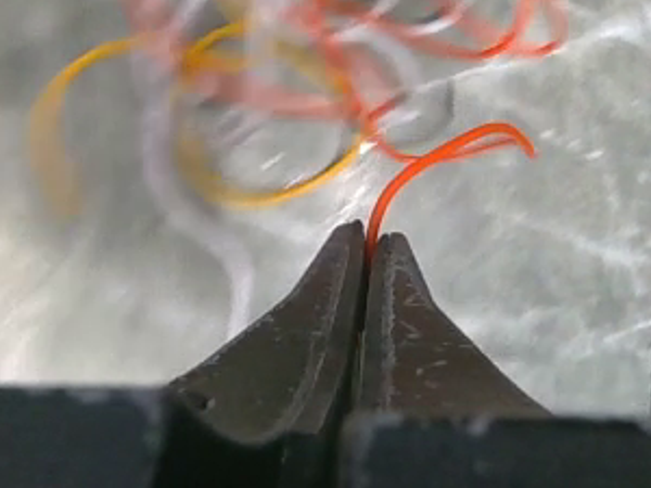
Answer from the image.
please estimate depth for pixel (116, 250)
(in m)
0.214 meters
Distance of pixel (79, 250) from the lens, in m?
0.212 meters
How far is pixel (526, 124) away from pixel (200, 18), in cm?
9.1 centimeters
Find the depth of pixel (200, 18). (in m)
0.203 meters
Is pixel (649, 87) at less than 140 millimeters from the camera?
nope
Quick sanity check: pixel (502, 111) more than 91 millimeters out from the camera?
yep
